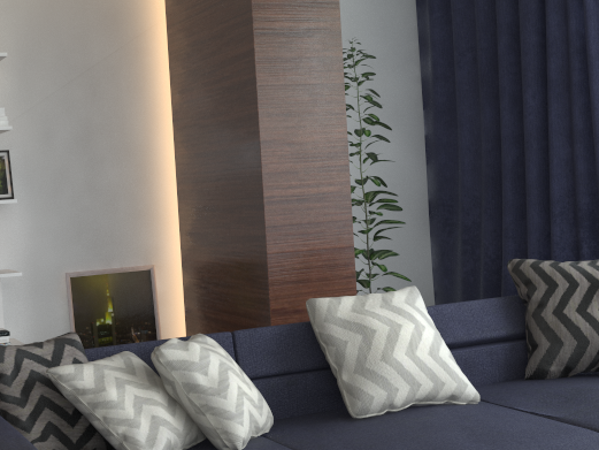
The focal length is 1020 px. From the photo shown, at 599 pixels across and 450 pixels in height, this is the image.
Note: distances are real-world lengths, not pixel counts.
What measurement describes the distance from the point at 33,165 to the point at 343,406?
2426 mm

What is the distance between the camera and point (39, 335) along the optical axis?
5.23 meters

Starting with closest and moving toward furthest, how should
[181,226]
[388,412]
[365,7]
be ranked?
[388,412] < [181,226] < [365,7]

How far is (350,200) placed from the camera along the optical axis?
476 centimetres

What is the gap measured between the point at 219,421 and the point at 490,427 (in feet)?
2.74

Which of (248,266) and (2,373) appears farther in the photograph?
(248,266)

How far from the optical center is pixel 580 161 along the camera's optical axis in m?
5.12

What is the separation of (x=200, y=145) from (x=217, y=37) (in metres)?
0.58

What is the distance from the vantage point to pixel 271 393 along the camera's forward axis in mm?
3452

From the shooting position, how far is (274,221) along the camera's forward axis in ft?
15.0

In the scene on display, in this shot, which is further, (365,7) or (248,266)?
(365,7)

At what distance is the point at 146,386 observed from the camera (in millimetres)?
2994

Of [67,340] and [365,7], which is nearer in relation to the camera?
[67,340]

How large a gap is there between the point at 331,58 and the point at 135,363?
82.9 inches

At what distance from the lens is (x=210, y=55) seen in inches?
194

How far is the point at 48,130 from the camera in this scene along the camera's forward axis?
5.24 meters

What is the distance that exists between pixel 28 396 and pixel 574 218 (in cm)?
323

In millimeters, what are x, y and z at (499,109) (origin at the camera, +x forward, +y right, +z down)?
(5664, 1083, -628)

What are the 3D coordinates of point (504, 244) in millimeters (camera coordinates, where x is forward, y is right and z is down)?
(5589, 1090, 104)

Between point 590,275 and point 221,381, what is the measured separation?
5.33ft

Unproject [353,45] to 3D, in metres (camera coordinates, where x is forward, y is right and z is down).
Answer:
(5.98, 0.31, -1.05)

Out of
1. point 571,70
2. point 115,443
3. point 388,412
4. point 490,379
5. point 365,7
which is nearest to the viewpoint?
point 115,443

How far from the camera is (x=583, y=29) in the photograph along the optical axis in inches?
200
